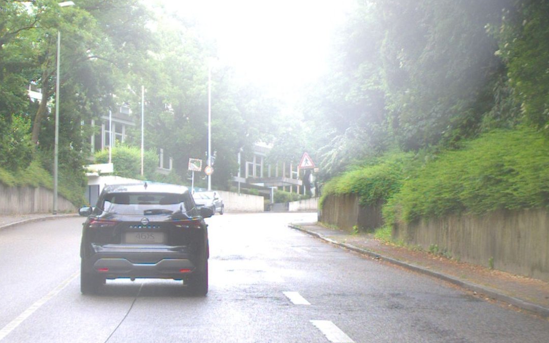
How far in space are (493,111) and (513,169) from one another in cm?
1155

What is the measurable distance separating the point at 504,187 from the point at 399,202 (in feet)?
56.2

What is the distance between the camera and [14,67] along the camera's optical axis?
2789 inches

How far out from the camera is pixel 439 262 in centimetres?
3530

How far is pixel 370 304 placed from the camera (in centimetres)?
2295

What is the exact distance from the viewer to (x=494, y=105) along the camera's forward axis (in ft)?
143

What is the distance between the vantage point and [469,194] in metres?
38.1

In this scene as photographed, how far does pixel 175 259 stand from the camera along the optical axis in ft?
78.3

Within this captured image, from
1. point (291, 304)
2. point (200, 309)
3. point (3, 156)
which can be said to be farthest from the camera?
point (3, 156)

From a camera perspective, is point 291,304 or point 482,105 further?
point 482,105

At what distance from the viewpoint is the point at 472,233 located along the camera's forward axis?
126 feet

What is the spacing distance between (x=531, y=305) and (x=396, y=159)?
40.1 m

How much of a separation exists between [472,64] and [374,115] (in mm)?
28478

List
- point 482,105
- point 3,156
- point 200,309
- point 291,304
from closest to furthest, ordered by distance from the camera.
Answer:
point 200,309, point 291,304, point 482,105, point 3,156

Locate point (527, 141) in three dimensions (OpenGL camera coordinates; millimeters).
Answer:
(4718, 543, -32862)

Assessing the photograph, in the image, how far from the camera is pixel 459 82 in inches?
1635

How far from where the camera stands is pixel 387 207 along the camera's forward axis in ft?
200

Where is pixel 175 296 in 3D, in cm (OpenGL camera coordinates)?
(-136, -171, -2401)

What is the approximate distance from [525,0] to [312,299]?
5978 mm

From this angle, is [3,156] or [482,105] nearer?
[482,105]

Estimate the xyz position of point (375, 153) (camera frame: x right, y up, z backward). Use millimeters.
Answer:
(3724, 677, -64989)

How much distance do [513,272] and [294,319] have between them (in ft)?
37.5
